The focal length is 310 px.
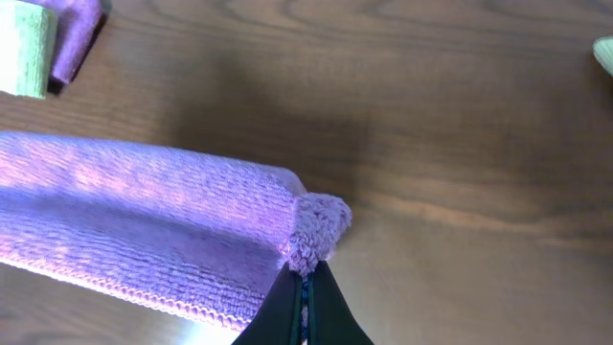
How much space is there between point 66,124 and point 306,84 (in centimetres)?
32.4

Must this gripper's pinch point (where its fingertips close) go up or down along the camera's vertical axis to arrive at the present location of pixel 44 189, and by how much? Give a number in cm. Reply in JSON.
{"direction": "up", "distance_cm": 2.6}

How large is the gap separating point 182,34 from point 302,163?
0.246 metres

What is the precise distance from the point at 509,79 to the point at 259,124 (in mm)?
273

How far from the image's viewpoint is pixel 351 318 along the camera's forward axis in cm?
6.1

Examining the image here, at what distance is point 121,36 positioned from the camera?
429 mm

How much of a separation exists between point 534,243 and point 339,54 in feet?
0.913

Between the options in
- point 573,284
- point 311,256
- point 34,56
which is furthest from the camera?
point 34,56

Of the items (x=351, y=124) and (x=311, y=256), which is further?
(x=351, y=124)

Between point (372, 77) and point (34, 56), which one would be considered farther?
point (34, 56)

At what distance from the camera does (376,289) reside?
0.297 m

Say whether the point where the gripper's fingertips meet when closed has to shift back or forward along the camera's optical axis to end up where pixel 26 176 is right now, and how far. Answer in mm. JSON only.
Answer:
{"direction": "forward", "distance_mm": 62}

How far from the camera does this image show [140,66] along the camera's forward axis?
410mm

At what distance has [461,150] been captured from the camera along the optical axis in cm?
31.4

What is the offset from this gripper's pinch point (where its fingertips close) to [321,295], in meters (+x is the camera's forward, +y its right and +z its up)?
(-0.025, 0.004, 0.007)

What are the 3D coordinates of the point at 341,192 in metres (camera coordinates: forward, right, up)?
(0.326, 0.040, -0.022)

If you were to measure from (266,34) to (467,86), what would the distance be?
24.3 cm

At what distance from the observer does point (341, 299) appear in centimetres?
6.9

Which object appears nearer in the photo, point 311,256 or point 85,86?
point 311,256

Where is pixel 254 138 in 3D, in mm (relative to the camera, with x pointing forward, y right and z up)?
(357, -57, 37)

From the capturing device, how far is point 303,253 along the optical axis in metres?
0.085

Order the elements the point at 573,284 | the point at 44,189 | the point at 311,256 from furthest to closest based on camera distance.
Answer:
the point at 573,284 → the point at 44,189 → the point at 311,256

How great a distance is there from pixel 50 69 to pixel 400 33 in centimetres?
44.7

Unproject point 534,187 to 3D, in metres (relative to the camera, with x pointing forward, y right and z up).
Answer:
(0.294, 0.221, -0.016)

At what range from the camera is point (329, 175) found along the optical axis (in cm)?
33.2

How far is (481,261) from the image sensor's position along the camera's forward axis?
0.288 meters

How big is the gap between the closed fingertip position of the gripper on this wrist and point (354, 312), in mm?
230
